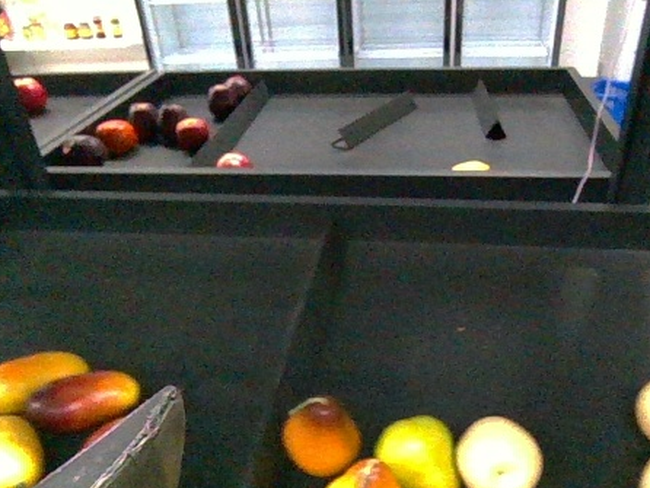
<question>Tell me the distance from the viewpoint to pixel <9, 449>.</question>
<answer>Approx. 0.58 meters.</answer>
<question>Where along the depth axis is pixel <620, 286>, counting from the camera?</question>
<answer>Approx. 0.84 meters.</answer>
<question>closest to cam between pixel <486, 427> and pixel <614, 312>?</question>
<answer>Pixel <486, 427>.</answer>
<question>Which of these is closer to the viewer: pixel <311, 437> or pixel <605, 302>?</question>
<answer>Pixel <311, 437>.</answer>
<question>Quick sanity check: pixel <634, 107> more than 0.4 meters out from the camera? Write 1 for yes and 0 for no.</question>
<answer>1</answer>
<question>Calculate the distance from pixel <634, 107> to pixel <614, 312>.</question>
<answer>Approx. 0.32 meters.</answer>
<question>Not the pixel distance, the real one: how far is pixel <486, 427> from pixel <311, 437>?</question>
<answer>Approx. 0.17 meters.</answer>
